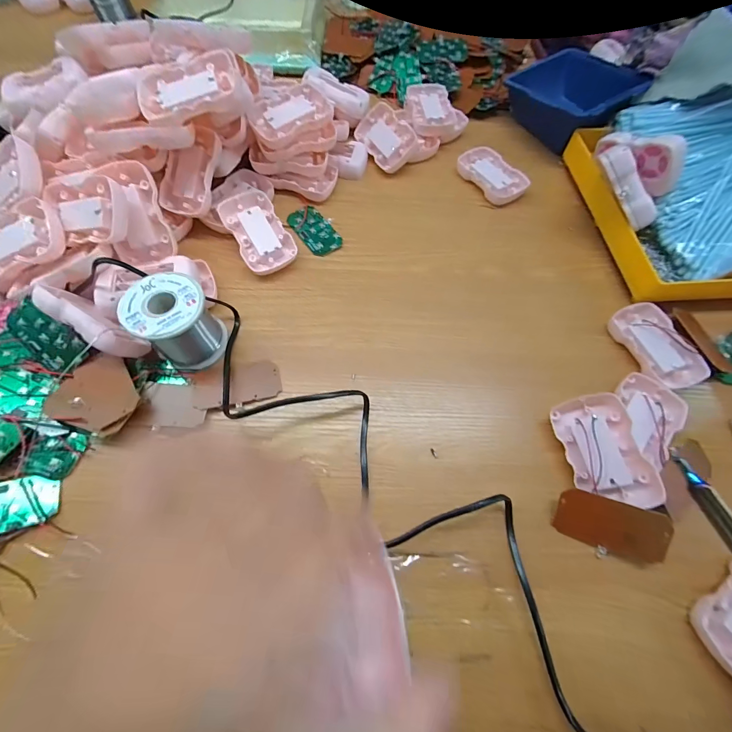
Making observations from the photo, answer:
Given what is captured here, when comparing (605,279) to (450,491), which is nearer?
(450,491)

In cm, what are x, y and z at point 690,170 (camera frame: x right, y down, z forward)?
(34.5, -20.8, 36.0)

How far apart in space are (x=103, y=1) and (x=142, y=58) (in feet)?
1.068

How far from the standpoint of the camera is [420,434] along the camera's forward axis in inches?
11.63

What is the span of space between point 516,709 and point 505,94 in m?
0.680

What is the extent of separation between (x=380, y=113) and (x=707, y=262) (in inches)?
15.80

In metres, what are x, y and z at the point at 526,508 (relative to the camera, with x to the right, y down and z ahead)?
(0.128, 0.114, 0.271)

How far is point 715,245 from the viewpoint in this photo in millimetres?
334

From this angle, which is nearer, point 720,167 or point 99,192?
point 99,192

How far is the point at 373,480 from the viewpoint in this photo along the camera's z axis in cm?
27.2

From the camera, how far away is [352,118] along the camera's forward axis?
0.440 metres

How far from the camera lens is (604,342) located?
13.36 inches

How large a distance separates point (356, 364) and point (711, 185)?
0.409 meters

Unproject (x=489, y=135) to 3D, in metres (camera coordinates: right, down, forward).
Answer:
(0.171, -0.320, 0.470)

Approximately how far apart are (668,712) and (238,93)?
58.7 cm

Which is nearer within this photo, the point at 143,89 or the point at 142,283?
the point at 142,283

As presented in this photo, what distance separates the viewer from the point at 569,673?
23.4 centimetres

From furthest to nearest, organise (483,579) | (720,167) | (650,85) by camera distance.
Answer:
(650,85) → (720,167) → (483,579)

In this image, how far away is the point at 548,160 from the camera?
454 mm

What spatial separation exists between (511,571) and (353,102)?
1.746 feet

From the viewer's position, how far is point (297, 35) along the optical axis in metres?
0.498

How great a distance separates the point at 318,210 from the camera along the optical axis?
1.303ft

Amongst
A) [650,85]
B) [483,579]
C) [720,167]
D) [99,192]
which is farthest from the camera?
[650,85]
